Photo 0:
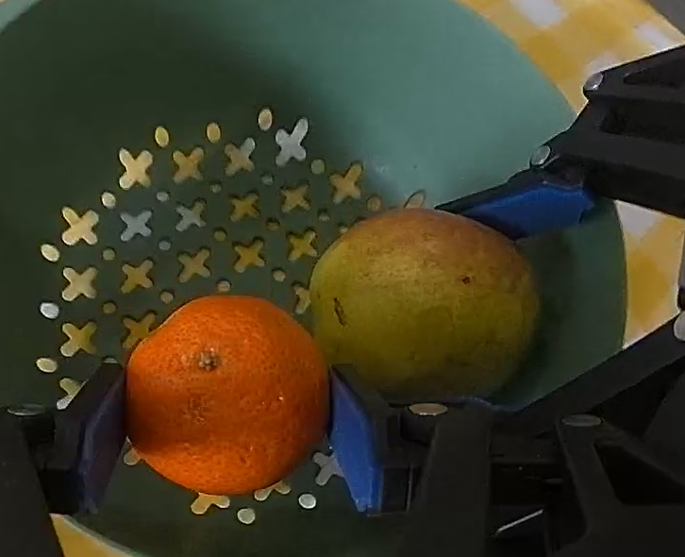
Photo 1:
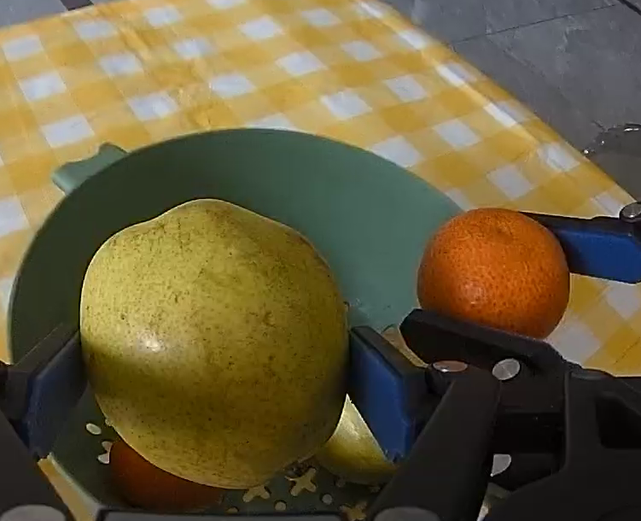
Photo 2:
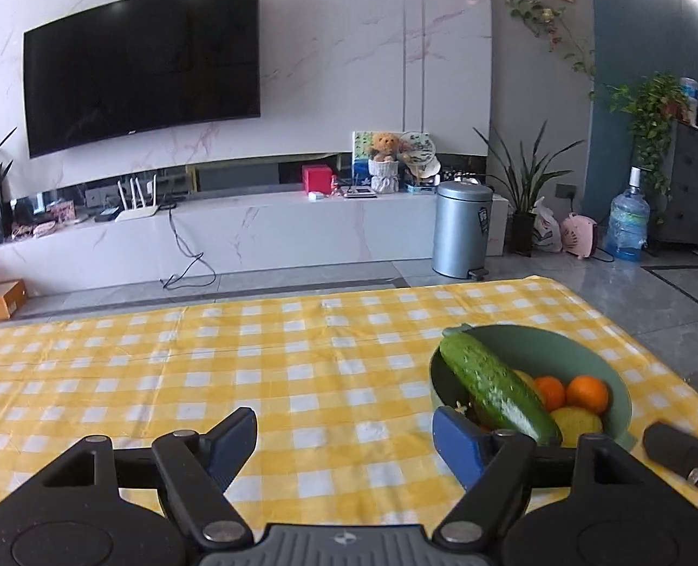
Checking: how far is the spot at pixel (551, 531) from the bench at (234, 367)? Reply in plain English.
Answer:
Straight-line distance, the spot at pixel (551, 531) to the bench at (234, 367): 46.2 cm.
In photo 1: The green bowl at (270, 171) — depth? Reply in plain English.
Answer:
The z-distance from the camera to the green bowl at (270, 171) is 30.2 cm.
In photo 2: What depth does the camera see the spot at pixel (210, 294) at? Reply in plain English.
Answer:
Along the camera's viewing axis, the spot at pixel (210, 294) is 162.4 cm out.
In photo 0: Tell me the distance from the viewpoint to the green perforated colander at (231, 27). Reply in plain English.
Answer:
The green perforated colander at (231, 27) has a depth from the camera of 24.0 cm.
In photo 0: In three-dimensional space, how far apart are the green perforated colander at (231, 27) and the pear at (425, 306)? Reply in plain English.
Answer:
Going straight from the green perforated colander at (231, 27) to the pear at (425, 306) covers 12.9 cm.
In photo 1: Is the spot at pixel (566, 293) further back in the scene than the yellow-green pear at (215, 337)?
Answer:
Yes
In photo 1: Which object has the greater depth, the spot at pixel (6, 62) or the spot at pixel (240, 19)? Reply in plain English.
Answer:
Between the spot at pixel (240, 19) and the spot at pixel (6, 62), the one that lies farther from the camera is the spot at pixel (240, 19).
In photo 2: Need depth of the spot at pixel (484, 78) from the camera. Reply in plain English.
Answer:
Along the camera's viewing axis, the spot at pixel (484, 78) is 191.2 cm out.
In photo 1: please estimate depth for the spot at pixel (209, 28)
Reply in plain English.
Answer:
Relative to the camera, the spot at pixel (209, 28) sits at a depth of 49.0 cm.
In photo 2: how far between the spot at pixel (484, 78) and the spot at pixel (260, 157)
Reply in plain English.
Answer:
The distance from the spot at pixel (484, 78) to the spot at pixel (260, 157) is 126.7 cm.
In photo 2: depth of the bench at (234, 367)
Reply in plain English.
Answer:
Seen from the camera, the bench at (234, 367) lies at a depth of 47.5 cm.
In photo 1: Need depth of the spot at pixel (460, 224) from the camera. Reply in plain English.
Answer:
The estimated depth of the spot at pixel (460, 224) from the camera is 18.5 cm.
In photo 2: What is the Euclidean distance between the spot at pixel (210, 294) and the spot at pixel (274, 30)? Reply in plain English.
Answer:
A straight line from the spot at pixel (210, 294) to the spot at pixel (274, 30) would be 127.9 cm long.
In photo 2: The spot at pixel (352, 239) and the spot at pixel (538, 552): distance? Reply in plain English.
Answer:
Measured point to point, the spot at pixel (352, 239) and the spot at pixel (538, 552) are 183.8 cm apart.
